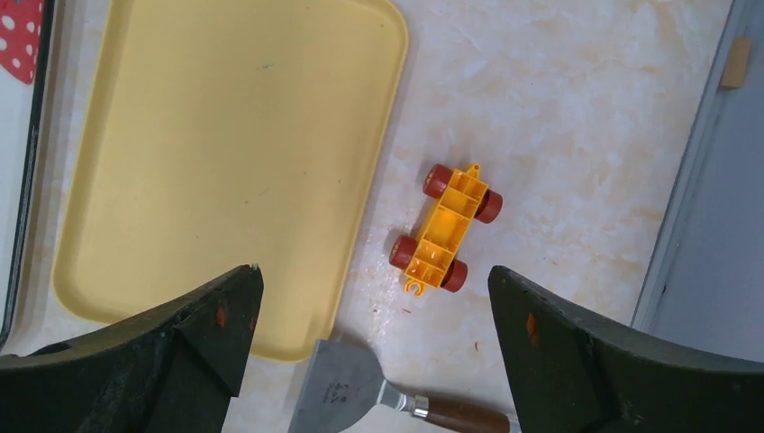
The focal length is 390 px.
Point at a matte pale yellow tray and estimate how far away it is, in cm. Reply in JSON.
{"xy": [225, 153], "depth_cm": 31.3}
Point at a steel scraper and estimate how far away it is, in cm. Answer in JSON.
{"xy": [347, 391], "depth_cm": 33.0}
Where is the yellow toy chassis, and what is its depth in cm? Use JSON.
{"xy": [445, 230], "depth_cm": 32.3}
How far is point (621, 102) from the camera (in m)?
0.350
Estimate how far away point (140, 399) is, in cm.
7.6
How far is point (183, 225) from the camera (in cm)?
31.5
